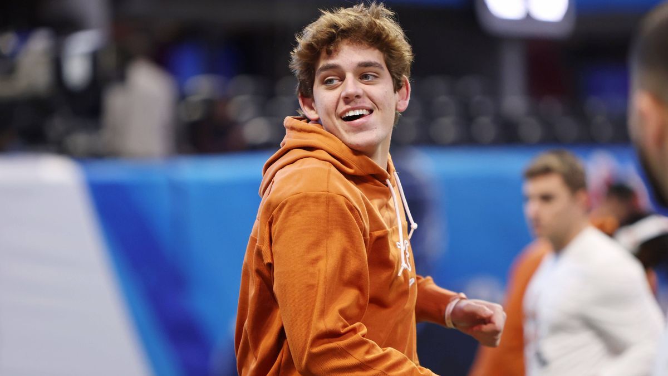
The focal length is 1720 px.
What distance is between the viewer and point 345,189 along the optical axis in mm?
4250

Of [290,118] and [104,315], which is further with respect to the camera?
[104,315]

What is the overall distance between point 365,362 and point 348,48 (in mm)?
924

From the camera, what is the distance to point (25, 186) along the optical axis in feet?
33.9

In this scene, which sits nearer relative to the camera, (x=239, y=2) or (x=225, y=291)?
(x=225, y=291)

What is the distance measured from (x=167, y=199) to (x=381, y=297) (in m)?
6.39

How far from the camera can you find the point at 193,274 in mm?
10789

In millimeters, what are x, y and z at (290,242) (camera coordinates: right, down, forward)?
(-103, 129, 4055)

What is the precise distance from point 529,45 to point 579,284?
84.7 ft

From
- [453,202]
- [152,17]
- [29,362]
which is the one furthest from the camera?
[152,17]

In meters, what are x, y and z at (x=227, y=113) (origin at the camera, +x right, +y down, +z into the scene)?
(-1.00, -0.70, 16.19)

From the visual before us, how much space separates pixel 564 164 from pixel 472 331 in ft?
13.7

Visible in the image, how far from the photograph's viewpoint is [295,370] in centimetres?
434

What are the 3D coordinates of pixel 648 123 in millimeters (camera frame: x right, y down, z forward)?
(559, -114, 3062)

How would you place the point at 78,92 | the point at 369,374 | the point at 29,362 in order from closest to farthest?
1. the point at 369,374
2. the point at 29,362
3. the point at 78,92

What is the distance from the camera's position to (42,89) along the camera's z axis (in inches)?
622

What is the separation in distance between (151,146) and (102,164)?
4.02 metres

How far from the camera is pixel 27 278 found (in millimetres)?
10336

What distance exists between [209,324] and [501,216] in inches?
125

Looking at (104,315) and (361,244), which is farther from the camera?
(104,315)

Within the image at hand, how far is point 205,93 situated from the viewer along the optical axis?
16703 millimetres

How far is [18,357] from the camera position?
10.2m

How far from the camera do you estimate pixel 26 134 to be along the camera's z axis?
1482 centimetres
